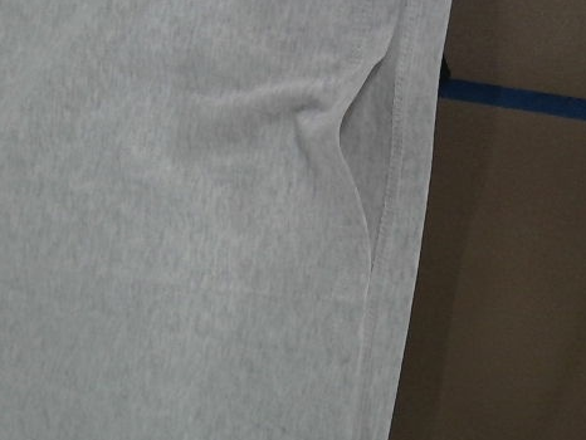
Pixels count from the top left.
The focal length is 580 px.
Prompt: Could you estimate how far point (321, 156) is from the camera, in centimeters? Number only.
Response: 29.3

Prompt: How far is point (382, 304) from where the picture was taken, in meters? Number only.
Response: 0.284

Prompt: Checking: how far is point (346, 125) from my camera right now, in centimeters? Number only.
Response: 29.0

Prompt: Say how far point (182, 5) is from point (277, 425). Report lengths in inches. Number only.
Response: 8.8

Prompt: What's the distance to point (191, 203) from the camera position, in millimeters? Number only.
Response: 310

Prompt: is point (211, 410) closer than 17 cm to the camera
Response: No.

